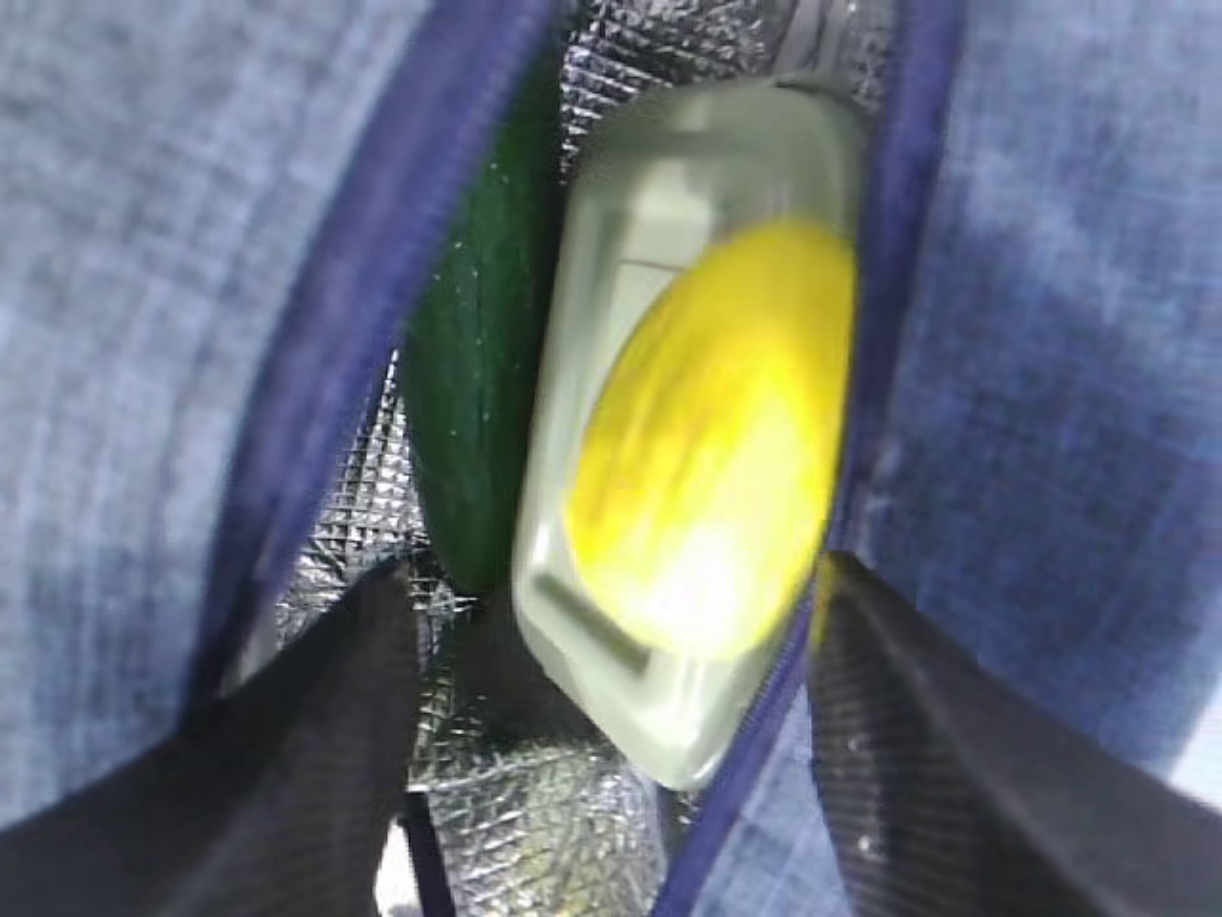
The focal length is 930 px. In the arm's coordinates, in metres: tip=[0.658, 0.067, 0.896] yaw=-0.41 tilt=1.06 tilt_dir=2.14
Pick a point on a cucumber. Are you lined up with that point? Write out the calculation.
Cucumber: at (468, 358)
Going straight down, the gripper lands at: (606, 620)
Offset right in the picture: about -0.083 m
Offset up in the picture: about 0.047 m
Picture right, in the arm's axes = (cos(yaw), sin(yaw)) = (cos(-0.41), sin(-0.41)) = (0.917, -0.399)
Picture up, in the arm's axes = (-sin(yaw), cos(yaw)) = (0.399, 0.917)
Move = offset right * picture right + offset up * picture up = -0.083 * (0.917, -0.399) + 0.047 * (0.399, 0.917) = (-0.057, 0.076) m
New position = tip + move = (0.658, 0.067) + (-0.057, 0.076) = (0.601, 0.143) m
Length of the move = sqrt((-0.057)^2 + 0.076^2) = 0.095 m
Lined up (within 0.02 m)? 0.095 >= 0.02, so no
